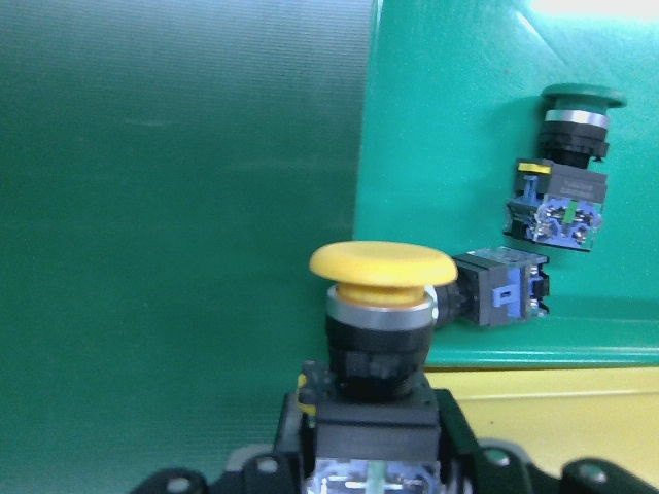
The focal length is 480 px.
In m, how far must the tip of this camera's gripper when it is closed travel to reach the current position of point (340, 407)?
0.038

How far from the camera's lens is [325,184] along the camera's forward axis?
16.5 cm

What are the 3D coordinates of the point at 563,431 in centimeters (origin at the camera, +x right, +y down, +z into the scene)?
(13.8, 11.0, 28.3)

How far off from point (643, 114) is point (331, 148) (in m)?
0.204

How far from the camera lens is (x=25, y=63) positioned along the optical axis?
0.466 ft

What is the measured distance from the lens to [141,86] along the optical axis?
149mm

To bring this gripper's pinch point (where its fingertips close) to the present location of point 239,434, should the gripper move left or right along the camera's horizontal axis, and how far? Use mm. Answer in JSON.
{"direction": "left", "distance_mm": 45}

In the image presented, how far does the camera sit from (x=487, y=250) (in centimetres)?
25.2

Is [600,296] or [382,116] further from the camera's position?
[600,296]

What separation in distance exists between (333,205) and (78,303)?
8.9 cm

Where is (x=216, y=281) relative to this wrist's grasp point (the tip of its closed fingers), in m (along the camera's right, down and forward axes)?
(-0.051, -0.046, 0.003)

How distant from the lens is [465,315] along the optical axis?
0.751 ft

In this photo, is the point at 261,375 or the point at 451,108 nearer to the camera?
the point at 261,375

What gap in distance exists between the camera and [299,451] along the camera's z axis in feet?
0.411

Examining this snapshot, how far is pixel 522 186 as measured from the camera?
0.245 m

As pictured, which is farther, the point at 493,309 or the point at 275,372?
the point at 493,309

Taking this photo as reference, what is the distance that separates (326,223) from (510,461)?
0.092 meters

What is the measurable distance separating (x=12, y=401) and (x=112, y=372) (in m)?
0.032

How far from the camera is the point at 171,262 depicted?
159 millimetres

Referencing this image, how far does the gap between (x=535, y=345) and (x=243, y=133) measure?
185 millimetres

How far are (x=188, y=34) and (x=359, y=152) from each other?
66mm

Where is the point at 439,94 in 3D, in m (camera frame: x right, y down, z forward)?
(0.054, -0.076, 0.239)

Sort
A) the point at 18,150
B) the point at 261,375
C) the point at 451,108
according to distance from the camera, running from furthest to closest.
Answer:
the point at 451,108, the point at 261,375, the point at 18,150

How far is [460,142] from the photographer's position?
0.245 m

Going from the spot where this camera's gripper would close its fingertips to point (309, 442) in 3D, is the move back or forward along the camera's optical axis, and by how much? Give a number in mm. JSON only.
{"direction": "back", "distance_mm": 28}

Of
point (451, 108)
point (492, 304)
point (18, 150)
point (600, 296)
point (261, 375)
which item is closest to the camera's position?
point (18, 150)

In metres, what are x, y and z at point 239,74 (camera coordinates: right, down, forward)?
(-0.030, -0.056, 0.155)
